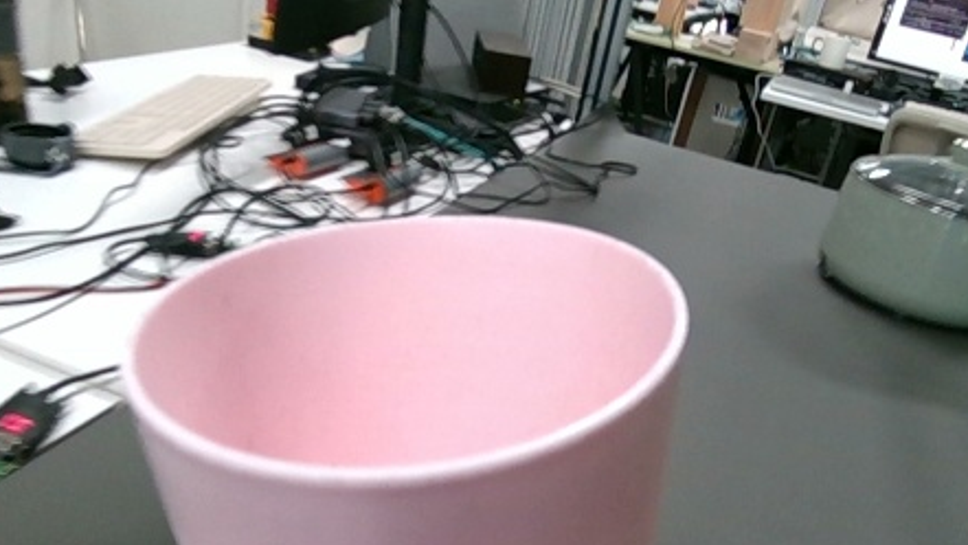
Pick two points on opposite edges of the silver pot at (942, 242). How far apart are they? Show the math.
Physical size ≈ 18.3 cm
Edges: (917, 318), (967, 168)
Size in the image = √((967 - 917)² + (318 - 168)²) = 158 px
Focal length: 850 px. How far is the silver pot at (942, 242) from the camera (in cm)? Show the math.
Depth = focal length · physical size / size in the image = 850 · 18.3 / 158 = 98.4 cm
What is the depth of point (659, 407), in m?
0.090
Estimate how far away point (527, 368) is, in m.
0.136
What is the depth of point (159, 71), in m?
1.375
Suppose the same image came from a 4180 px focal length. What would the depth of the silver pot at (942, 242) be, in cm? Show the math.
Depth = focal length · physical size / size in the image = 4180 · 18.3 / 158 = 484.1 cm
